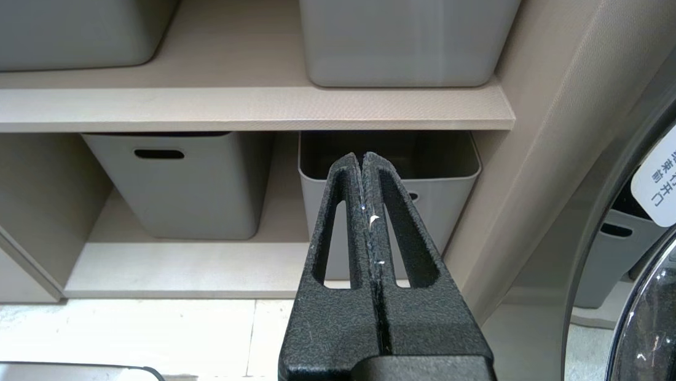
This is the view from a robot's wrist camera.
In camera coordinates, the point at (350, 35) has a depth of 429 mm.
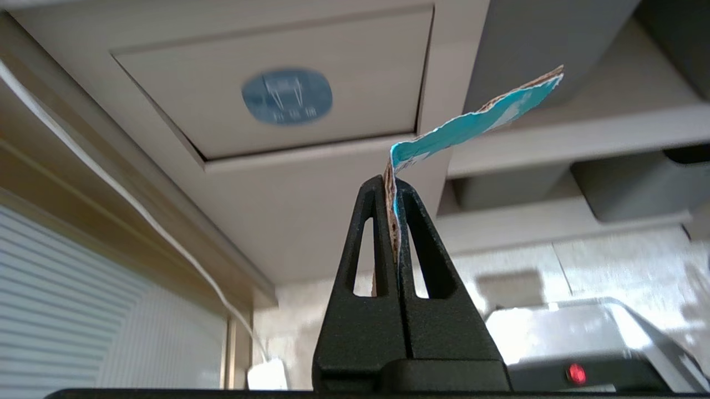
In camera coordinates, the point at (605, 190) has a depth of 902 mm.
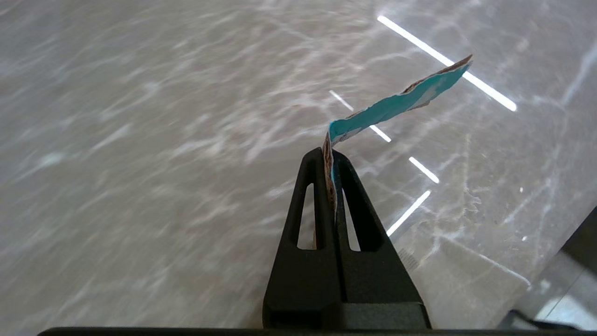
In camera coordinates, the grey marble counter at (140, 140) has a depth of 202 mm.
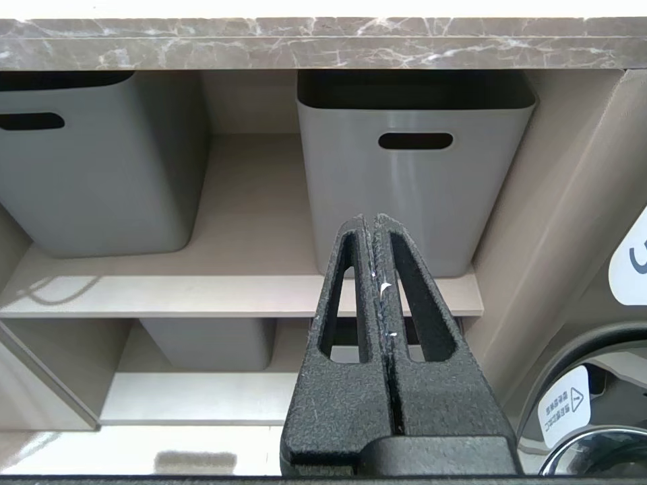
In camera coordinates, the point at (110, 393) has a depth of 972 mm.
